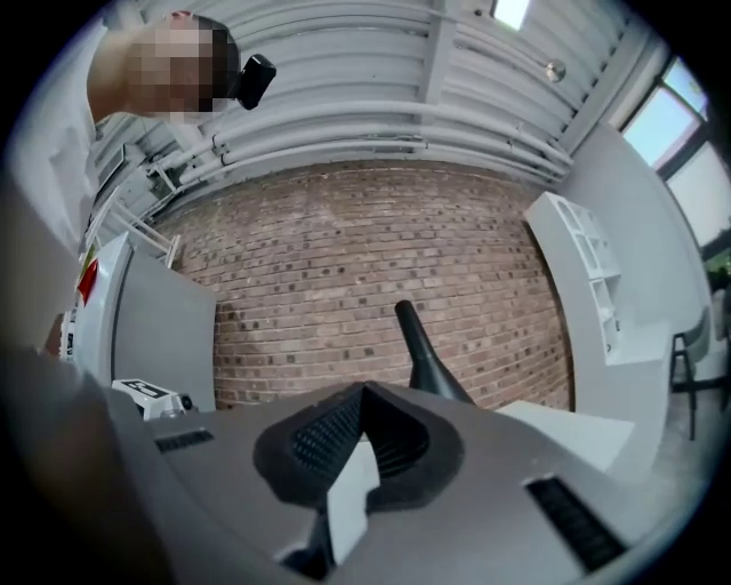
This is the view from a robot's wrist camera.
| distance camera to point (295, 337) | 0.764 metres |
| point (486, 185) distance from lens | 1.140 metres |
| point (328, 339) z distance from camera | 0.767 metres |
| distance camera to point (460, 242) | 0.943 metres |
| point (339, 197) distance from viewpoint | 1.025 metres |
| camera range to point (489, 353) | 0.757 metres |
